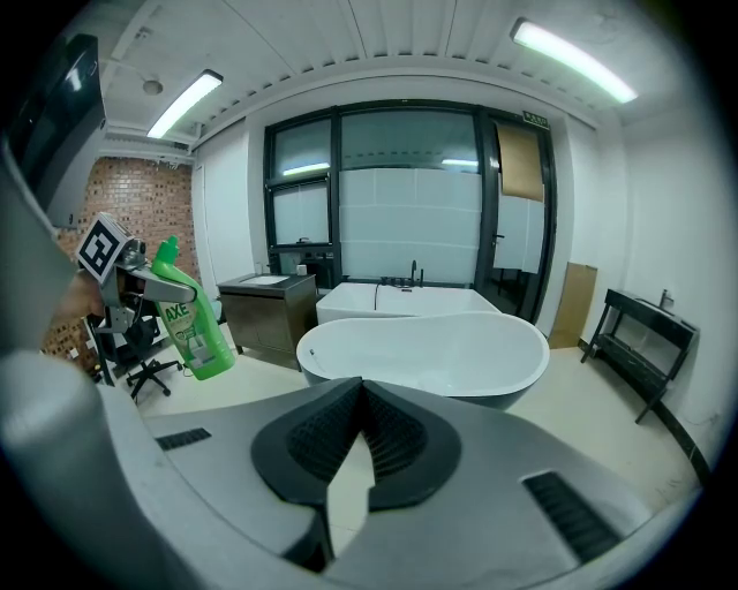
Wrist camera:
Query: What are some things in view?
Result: Bathtubs, a green bottle, a sink cabinet, an office chair, a black stand
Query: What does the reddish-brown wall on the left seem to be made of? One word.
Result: Brick
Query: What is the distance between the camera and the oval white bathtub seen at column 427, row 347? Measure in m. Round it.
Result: 1.1 meters.
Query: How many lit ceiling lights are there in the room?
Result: There are two lit ceiling lights.
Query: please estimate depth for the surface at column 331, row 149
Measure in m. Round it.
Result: 1.5 meters.
